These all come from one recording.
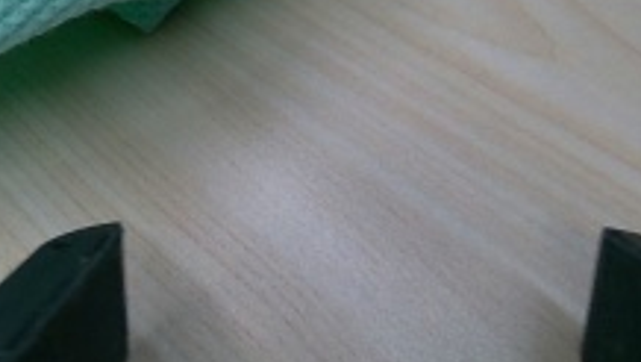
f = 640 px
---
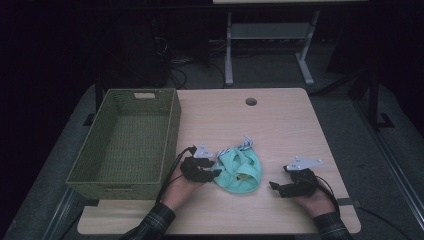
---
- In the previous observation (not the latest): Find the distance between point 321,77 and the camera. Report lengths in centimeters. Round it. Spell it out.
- Thirteen centimetres
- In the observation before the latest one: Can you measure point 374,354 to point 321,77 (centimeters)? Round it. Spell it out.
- Six centimetres
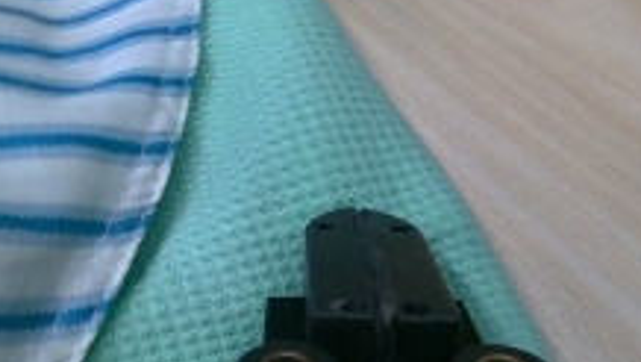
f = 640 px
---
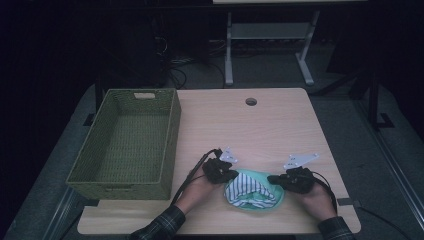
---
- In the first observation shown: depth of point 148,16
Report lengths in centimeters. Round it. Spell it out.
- Fourteen centimetres
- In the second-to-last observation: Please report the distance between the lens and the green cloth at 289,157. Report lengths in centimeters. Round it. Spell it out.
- Ten centimetres
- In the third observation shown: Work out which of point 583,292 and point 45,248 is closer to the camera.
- Point 45,248
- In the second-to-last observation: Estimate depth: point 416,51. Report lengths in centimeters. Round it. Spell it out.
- Fifteen centimetres
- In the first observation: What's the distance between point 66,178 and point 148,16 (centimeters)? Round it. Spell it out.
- Four centimetres
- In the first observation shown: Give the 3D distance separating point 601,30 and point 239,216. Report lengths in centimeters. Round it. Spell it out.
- Nine centimetres
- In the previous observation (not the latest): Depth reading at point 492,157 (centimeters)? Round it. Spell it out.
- Thirteen centimetres
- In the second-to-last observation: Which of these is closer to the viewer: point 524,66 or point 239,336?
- Point 239,336
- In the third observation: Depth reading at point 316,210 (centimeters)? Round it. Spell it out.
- Ten centimetres
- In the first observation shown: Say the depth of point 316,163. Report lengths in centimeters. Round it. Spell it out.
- Twelve centimetres
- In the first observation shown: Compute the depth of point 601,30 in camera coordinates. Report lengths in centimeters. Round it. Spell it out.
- Fourteen centimetres
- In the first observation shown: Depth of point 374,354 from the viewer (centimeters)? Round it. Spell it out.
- Eleven centimetres
